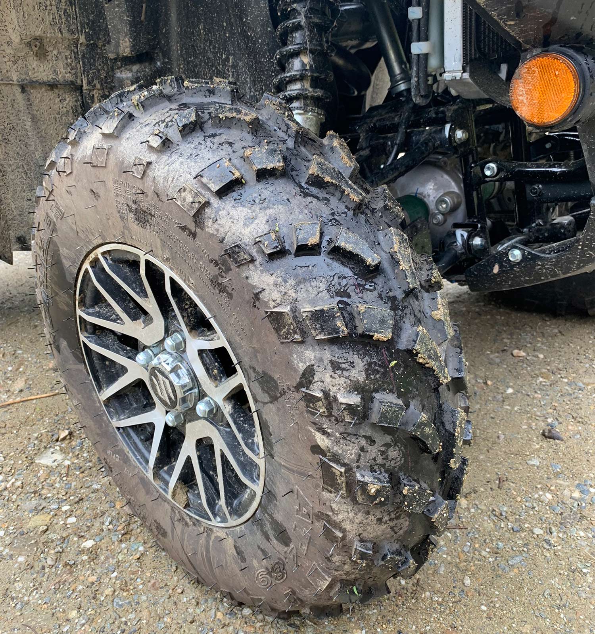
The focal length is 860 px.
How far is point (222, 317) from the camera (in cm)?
80.5
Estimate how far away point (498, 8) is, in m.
0.795
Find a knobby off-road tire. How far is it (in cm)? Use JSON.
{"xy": [283, 333], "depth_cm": 76.2}
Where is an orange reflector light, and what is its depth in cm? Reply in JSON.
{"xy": [544, 88], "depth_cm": 83.9}
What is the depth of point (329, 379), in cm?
75.5
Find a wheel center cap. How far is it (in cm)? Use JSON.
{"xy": [173, 382], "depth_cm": 87.6}
